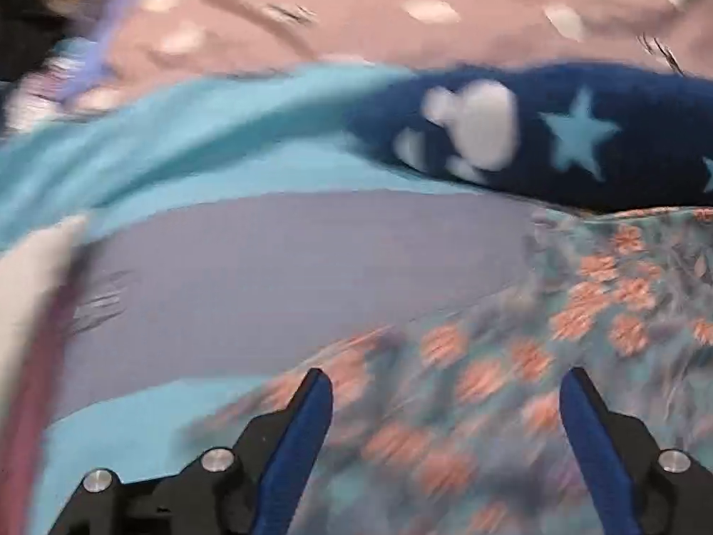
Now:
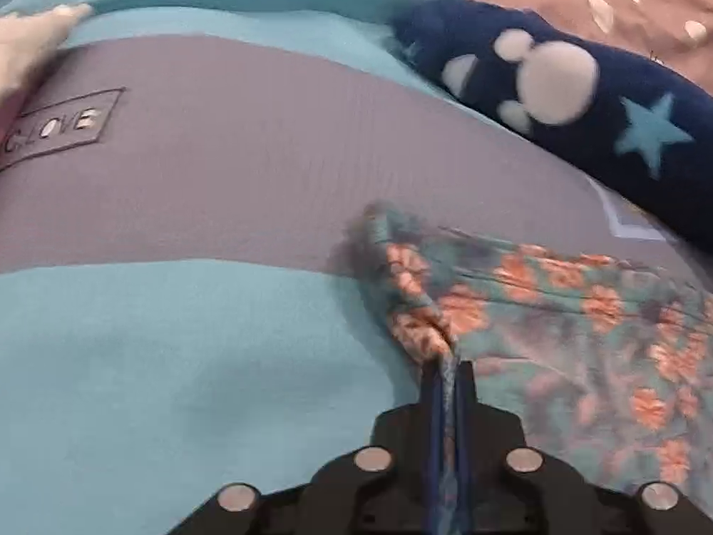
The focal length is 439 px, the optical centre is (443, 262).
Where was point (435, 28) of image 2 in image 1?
[378, 116]
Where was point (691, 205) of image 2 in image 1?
[646, 193]
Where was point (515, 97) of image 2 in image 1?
[456, 153]
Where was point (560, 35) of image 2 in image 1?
[476, 79]
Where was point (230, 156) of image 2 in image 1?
[191, 304]
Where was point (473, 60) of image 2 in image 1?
[410, 132]
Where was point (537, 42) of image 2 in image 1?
[457, 93]
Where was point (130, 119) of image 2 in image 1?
[131, 292]
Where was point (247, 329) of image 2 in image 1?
[193, 424]
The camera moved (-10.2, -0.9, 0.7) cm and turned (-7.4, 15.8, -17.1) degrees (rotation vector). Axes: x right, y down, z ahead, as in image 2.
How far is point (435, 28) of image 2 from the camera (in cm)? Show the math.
Same point in image 1: (378, 116)
Lens distortion: too large to triangulate
Depth ≈ 32.8 cm
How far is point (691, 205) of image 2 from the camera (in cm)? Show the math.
Same point in image 1: (646, 193)
Lens distortion: too large to triangulate
Depth ≈ 26.3 cm
